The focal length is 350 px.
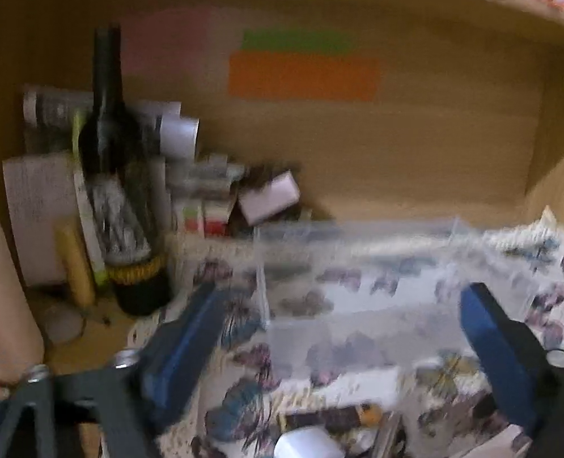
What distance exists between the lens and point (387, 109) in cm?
45.9

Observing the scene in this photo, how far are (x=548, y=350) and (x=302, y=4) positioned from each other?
512mm

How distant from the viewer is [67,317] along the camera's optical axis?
0.339m

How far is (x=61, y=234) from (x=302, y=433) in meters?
0.307

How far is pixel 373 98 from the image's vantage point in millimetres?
452

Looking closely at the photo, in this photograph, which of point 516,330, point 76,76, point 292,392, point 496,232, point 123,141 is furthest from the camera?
point 496,232

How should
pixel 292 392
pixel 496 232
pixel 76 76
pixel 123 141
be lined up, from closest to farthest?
pixel 292 392 → pixel 123 141 → pixel 76 76 → pixel 496 232

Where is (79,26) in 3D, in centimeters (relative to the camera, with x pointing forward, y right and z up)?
(37.2, -30.5, 26.9)

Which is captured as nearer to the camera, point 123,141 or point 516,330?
point 516,330

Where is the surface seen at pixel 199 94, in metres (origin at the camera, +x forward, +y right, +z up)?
(0.436, -0.116, 0.177)

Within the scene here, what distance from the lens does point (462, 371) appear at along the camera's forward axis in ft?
0.886

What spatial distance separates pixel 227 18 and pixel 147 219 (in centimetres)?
27.6

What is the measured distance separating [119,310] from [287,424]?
22.8cm

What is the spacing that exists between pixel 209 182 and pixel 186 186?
26mm

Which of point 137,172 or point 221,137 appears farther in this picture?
point 221,137

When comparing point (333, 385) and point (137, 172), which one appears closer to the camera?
point (333, 385)

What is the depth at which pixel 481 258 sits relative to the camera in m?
0.352

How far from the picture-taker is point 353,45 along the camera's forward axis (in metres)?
0.416

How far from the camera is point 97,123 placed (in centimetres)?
27.3

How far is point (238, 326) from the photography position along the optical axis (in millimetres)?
335

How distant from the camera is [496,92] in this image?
447 mm

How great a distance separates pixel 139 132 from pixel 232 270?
0.624 ft

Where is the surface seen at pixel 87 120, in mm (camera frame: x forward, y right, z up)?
(275, -186, 93)
